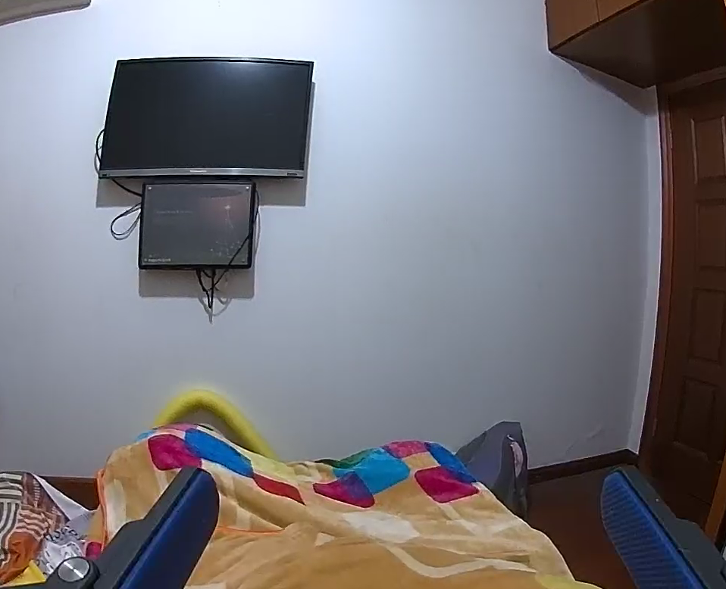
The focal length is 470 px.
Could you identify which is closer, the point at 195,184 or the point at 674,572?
the point at 674,572

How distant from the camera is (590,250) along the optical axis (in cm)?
196.4

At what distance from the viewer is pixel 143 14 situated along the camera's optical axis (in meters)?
1.43

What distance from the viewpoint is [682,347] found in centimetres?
181.4

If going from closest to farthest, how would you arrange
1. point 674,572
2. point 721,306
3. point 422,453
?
1. point 674,572
2. point 422,453
3. point 721,306

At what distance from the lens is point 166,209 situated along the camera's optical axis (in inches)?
56.96

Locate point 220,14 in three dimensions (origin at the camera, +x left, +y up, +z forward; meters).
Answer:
(0.569, 1.086, 1.510)

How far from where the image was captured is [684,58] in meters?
1.54

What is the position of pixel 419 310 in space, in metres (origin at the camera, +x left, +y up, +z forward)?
(-0.215, -0.058, 1.769)

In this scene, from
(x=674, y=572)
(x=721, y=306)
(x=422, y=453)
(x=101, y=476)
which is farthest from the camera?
(x=721, y=306)

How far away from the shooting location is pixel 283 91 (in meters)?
1.52

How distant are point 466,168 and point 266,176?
783 millimetres

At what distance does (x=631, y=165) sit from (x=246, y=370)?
203.1cm

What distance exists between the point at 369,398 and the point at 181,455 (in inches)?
41.07

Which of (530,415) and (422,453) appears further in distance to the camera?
(530,415)

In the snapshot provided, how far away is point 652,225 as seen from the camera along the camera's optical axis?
203.3 cm

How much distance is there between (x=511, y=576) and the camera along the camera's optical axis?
50.6cm

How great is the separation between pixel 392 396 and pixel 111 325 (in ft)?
3.57

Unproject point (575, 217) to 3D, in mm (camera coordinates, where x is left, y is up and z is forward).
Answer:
(-947, 365, 1933)

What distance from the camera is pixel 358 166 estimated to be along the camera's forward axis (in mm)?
1681

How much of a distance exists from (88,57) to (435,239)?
156.8 cm

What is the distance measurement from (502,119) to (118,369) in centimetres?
179.2

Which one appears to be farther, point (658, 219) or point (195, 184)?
point (658, 219)
